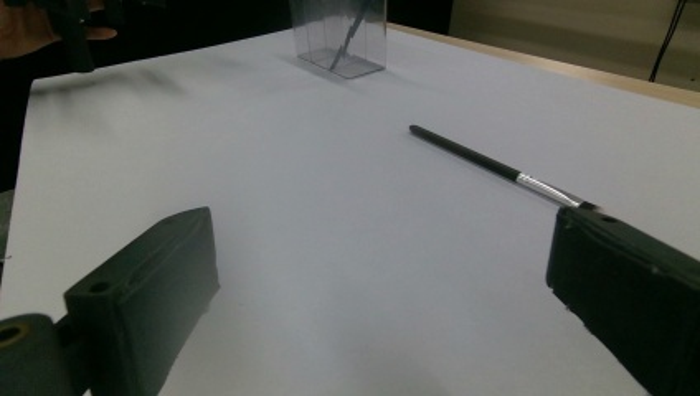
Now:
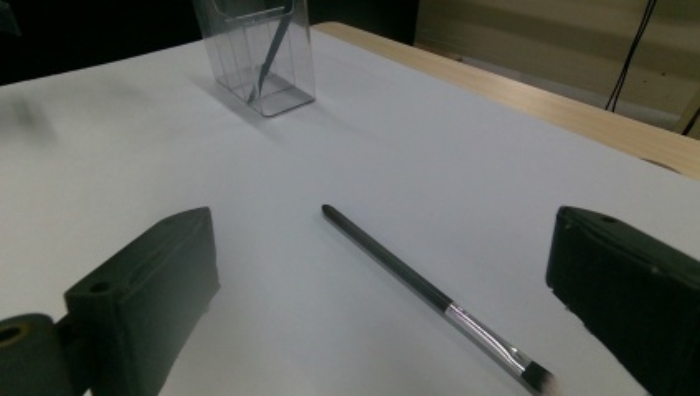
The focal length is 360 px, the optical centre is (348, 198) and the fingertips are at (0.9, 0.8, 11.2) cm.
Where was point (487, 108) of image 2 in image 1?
[537, 73]
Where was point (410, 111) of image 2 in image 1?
[469, 75]
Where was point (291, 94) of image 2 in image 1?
[364, 65]
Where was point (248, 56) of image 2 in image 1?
[326, 40]
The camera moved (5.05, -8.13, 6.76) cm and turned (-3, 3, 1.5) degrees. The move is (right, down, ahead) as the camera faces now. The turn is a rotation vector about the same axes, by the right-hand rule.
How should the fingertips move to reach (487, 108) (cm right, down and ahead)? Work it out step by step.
Match in image 1: (537, 73)
Lens distortion: small
Without the rotation = (537, 73) rotated by (3, -3, -1.5) degrees = (514, 50)
Disparity in y = 50 - 108 = -58 px
Pixels from centre = 50 - 198 = -148 px
Depth = (focal length * move down - pixels from centre * move ahead) / disparity = (360 * (-8.13) - (-148) * 6.76) / (-58) = (-2926.8 - (-1000.48)) / (-58) = -1926.32 / (-58) = 33.2 cm
Right of the camera ~ 13.0 cm
Down from the camera ~ -8.5 cm
From the fingertips = (right, down, depth) - fingertips = (13.0, -8.5, 33.2) - (0.9, 0.8, 11.2) = (12.1, -9.3, 22.0) cm
Between the fingers? no
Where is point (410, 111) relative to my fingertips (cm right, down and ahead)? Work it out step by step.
Match in image 1: (469, 75)
Lens distortion: small
Without the rotation = (469, 75) rotated by (3, -3, -1.5) degrees = (447, 53)
Disparity in y = 53 - 111 = -58 px
Pixels from centre = 53 - 198 = -145 px
Depth = (focal length * move down - pixels from centre * move ahead) / disparity = (360 * (-8.13) - (-145) * 6.76) / (-58) = (-2926.8 - (-980.2)) / (-58) = -1946.6 / (-58) = 33.6 cm
Right of the camera = (x - centre x) * depth / focal length = (410 - 348) * 33.6 / 360 = 5.8 cm
Down from the camera = (y - centre y) * depth / focal length = (111 - 198) * 33.6 / 360 = -8.1 cm
From the fingertips = (right, down, depth) - fingertips = (5.8, -8.1, 33.6) - (0.9, 0.8, 11.2) = (4.9, -8.9, 22.4) cm
Between the fingers? no
